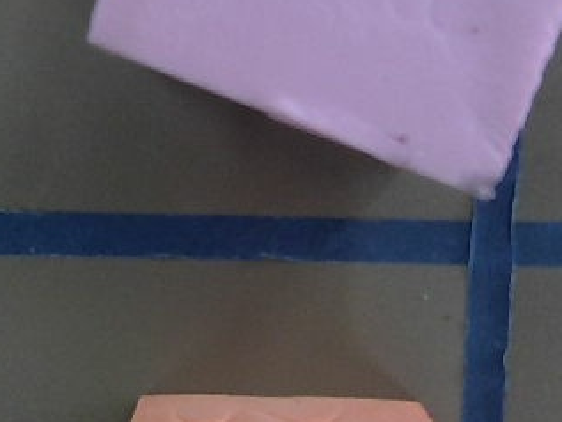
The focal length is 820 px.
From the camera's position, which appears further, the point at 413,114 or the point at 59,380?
the point at 59,380

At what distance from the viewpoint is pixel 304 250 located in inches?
7.04

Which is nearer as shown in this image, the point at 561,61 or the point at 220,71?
the point at 220,71

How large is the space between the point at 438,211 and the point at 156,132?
0.206ft

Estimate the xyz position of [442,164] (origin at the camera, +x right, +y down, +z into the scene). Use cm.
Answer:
(2.3, -0.7, 11.8)

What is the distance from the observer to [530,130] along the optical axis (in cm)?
17.8

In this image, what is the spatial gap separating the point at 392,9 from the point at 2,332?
11.3 cm

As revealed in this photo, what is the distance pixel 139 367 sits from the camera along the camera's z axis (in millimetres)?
180

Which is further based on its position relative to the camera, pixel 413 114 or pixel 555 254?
pixel 555 254

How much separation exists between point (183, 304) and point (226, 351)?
0.56 inches

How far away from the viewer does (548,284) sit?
18.3cm

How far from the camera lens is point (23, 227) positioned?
17.4 centimetres

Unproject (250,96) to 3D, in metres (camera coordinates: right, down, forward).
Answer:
(-0.004, -0.016, 0.114)

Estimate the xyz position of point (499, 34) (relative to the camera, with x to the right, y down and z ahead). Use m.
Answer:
(0.030, -0.025, 0.116)

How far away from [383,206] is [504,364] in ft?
0.15

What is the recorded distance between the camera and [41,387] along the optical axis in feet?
0.59

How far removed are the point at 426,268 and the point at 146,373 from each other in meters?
0.07

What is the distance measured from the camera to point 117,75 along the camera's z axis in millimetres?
171

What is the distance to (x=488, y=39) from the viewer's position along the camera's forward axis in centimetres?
11.6

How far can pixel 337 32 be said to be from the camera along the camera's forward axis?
0.11 metres

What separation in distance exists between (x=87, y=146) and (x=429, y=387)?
91 millimetres
